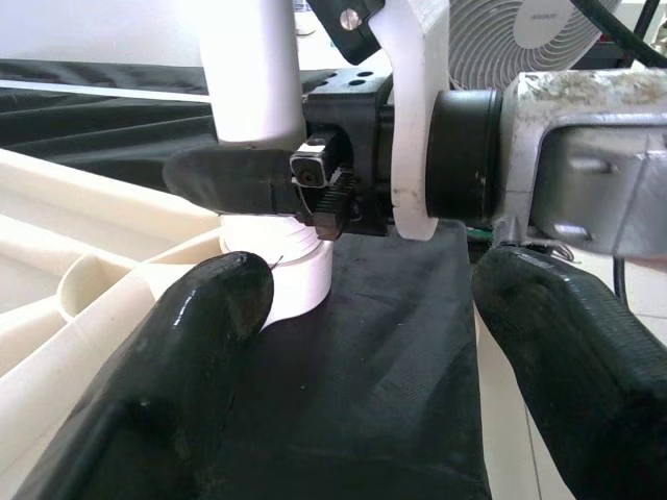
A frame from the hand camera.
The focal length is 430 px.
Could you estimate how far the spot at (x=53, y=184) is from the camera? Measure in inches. 10.6
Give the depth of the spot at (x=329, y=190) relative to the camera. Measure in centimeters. 14.0
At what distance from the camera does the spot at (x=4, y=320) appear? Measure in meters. 0.181
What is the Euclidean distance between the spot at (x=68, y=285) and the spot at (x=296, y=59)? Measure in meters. 0.145
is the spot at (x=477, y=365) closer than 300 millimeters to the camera yes
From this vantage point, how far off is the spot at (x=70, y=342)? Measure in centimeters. 17.2
